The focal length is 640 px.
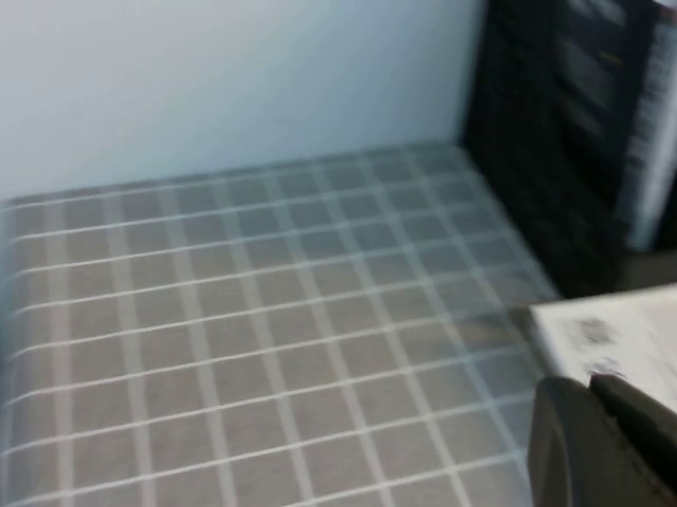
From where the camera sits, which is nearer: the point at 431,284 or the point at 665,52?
the point at 665,52

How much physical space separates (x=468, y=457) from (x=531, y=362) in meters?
0.107

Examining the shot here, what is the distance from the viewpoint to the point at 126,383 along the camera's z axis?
1.599 feet

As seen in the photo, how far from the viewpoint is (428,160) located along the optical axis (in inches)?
27.80

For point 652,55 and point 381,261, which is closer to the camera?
point 652,55

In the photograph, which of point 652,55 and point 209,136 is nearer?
point 652,55

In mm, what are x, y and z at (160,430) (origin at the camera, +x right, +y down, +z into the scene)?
(-125, 121, 462)

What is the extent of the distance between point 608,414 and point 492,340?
17.83 inches

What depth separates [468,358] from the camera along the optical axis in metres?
0.522

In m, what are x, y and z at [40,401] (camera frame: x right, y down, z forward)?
(-0.216, 0.103, 0.474)

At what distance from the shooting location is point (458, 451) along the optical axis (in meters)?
0.463

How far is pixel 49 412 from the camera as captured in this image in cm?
46.7

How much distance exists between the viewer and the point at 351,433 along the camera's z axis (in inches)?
18.44

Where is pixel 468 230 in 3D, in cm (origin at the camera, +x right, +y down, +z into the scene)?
(13.2, -3.1, 62.9)

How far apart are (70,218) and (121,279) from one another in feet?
0.328

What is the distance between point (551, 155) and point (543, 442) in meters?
0.495

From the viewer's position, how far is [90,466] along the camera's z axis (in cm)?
44.0

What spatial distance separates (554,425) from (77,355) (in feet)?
1.546

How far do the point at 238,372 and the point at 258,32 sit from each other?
0.298 m

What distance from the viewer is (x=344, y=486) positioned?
0.440 meters

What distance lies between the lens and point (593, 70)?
0.485 meters
